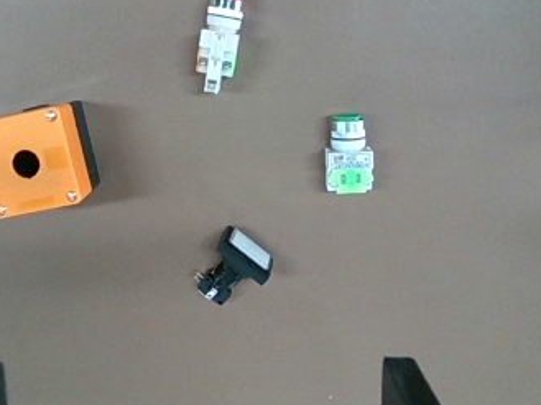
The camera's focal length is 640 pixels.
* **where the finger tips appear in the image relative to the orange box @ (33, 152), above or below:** Below
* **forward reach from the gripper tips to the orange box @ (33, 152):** 33 centimetres
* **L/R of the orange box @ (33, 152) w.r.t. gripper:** Left
